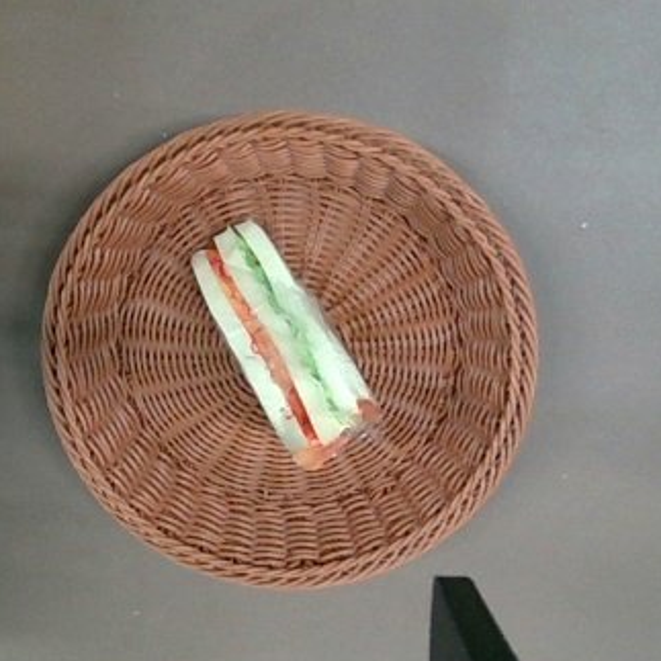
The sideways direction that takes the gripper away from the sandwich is left.
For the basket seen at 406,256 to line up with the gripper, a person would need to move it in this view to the left.
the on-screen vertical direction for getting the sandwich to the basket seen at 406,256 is up
